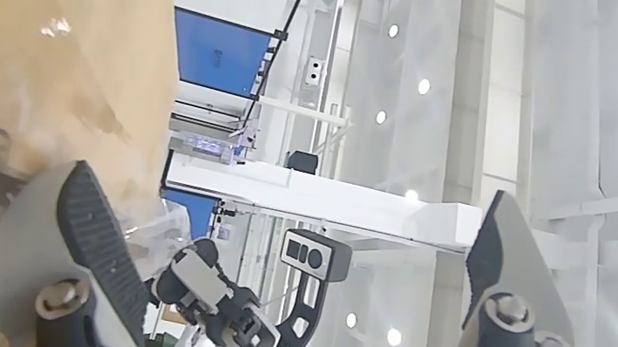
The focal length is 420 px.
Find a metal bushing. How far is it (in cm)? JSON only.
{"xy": [63, 297], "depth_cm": 7.8}
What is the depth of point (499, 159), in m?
5.134
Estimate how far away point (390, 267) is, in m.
5.862
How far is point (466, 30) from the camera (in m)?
5.723
